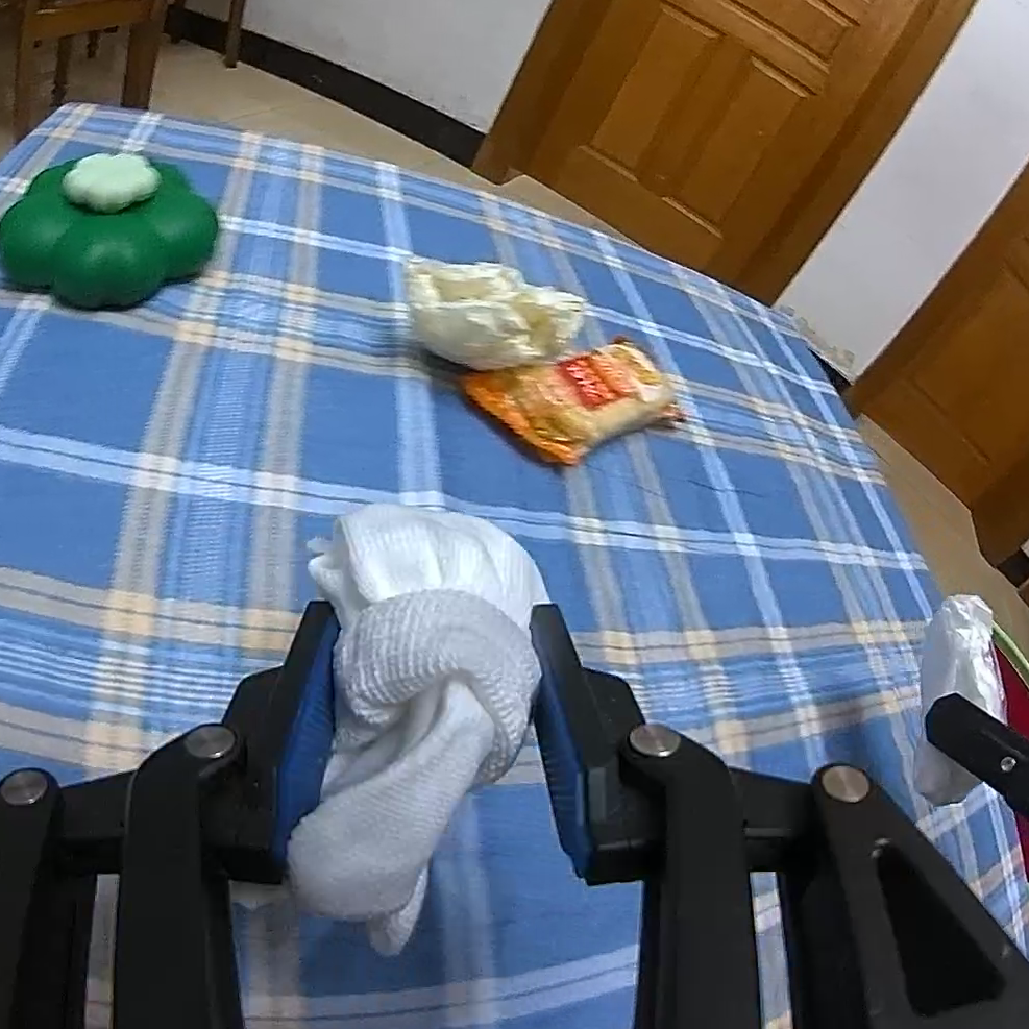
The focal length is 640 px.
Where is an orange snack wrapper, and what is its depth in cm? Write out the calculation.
Position in the image: (573, 403)
Opposite edges: (562, 359), (583, 455)
Apparent span = √((583 − 562)² + (455 − 359)²) = 98 px
Physical span ≈ 4.1 cm
Distance = focal length × physical span ÷ apparent span = 640 × 4.1 ÷ 98 = 26.8 cm
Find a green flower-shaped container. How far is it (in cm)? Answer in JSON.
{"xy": [64, 248], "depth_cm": 19.8}
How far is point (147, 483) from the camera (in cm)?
17.9
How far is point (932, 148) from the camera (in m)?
1.170
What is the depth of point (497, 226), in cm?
36.9
